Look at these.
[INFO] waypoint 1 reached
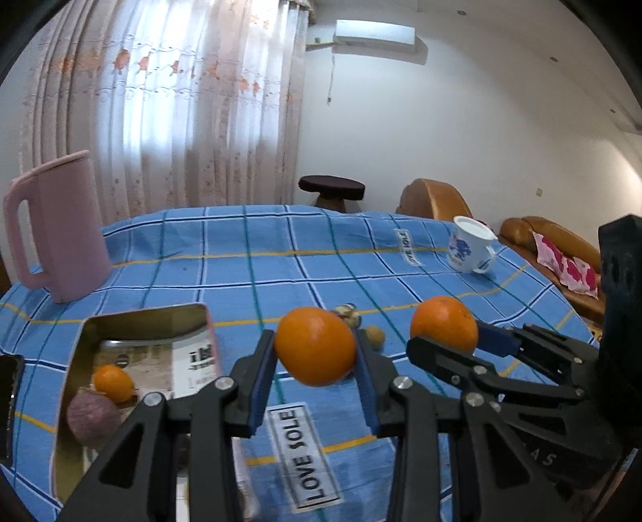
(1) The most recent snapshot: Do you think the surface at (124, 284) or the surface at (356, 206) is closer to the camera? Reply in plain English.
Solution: When the surface at (124, 284) and the surface at (356, 206) are compared by distance to the camera, the closer is the surface at (124, 284).
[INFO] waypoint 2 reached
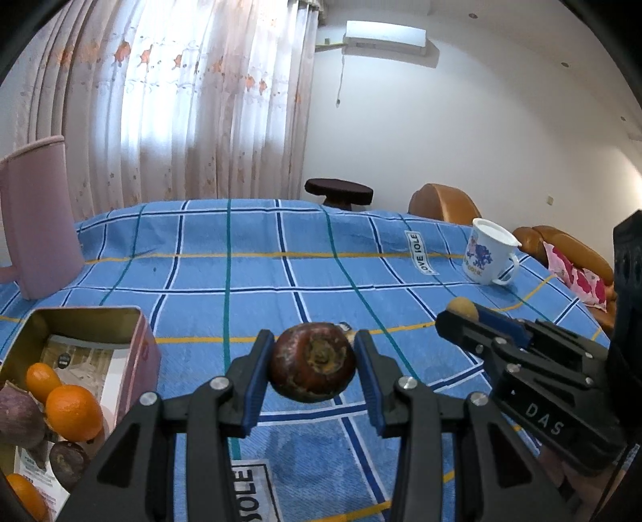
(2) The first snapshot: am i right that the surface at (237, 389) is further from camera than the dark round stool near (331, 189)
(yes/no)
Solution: No
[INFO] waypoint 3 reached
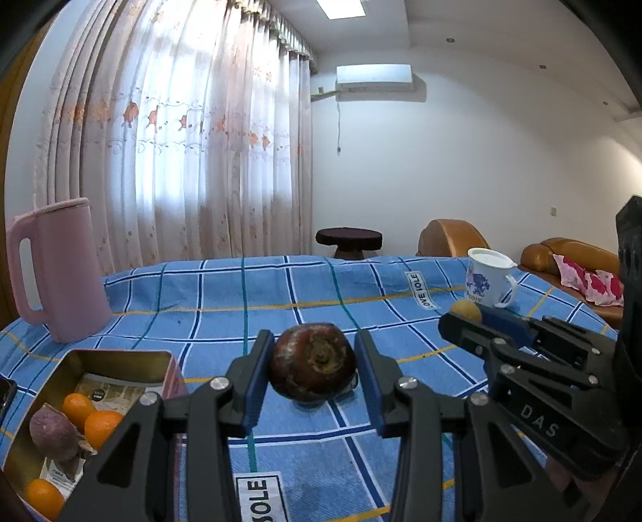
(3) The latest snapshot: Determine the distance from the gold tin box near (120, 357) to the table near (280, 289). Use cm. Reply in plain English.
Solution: The distance of the gold tin box near (120, 357) from the table near (280, 289) is about 27 cm.
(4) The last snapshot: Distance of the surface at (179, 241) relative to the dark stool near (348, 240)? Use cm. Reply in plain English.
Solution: The dark stool near (348, 240) and the surface at (179, 241) are 137 cm apart.
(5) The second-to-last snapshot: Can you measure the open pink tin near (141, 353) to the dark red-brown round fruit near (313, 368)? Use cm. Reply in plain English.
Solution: distance from the open pink tin near (141, 353) to the dark red-brown round fruit near (313, 368) is roughly 13 cm
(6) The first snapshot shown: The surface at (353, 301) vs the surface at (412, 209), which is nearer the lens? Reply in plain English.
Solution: Of the surface at (353, 301) and the surface at (412, 209), the shallower in depth is the surface at (353, 301).
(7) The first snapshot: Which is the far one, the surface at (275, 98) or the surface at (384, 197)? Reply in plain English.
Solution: Given the surface at (275, 98) and the surface at (384, 197), the farther one from the lens is the surface at (384, 197).
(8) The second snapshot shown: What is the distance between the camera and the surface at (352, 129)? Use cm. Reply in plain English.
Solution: The surface at (352, 129) lies at roughly 215 cm from the camera.
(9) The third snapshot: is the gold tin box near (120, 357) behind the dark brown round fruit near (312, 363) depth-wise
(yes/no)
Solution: Yes
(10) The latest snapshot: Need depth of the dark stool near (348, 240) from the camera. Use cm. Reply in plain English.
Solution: The z-distance from the camera to the dark stool near (348, 240) is 207 cm.
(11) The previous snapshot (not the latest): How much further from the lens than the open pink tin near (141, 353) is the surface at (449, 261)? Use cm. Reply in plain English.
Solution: Along the optical axis, the surface at (449, 261) is offset behind the open pink tin near (141, 353) by 28 cm.
